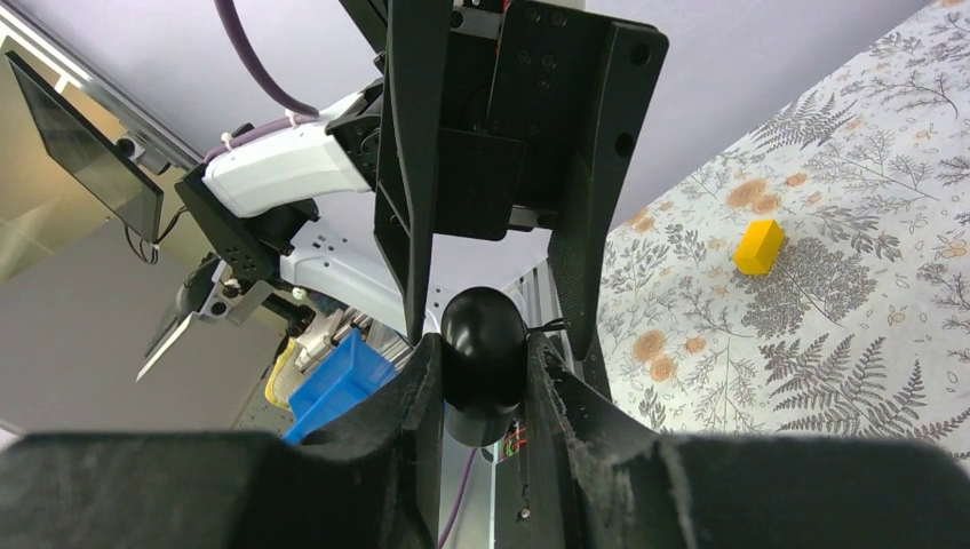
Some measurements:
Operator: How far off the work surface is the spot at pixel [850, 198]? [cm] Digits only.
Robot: 0.0
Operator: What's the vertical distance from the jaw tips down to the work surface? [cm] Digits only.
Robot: 29.2
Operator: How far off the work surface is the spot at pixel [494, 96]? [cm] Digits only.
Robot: 33.0
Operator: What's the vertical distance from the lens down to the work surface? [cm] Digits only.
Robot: 36.2
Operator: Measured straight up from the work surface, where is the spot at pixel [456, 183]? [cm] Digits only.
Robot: 31.4
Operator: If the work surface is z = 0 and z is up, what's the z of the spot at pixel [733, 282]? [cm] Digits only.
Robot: 0.0
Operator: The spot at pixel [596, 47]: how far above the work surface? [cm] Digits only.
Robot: 31.7
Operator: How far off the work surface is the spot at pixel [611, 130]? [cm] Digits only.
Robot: 29.5
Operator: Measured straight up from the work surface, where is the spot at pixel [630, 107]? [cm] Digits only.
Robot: 29.5
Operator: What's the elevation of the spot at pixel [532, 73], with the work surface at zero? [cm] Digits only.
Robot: 32.6
